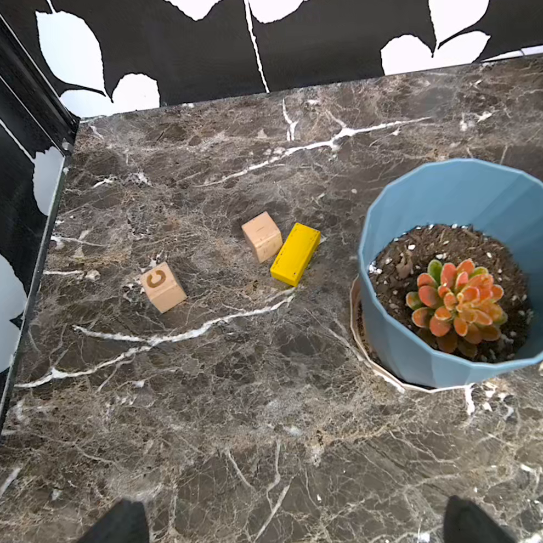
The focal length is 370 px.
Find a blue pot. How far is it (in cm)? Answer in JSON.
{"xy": [465, 191], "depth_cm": 26.9}
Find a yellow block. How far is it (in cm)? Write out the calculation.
Location: (301, 244)
Opposite edges: (281, 280), (310, 227)
Span in the image = sqrt((310 - 281)^2 + (280 - 227)^2) = 60 px
Actual span: about 6.1 cm
Distance = focal length * actual span / span in the image = 370 * 6.1 / 60 = 37.6 cm
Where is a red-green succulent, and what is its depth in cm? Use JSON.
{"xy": [458, 315], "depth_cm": 24.2}
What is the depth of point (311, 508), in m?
0.289
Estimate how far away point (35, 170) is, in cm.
48.5
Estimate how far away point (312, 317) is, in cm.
35.4
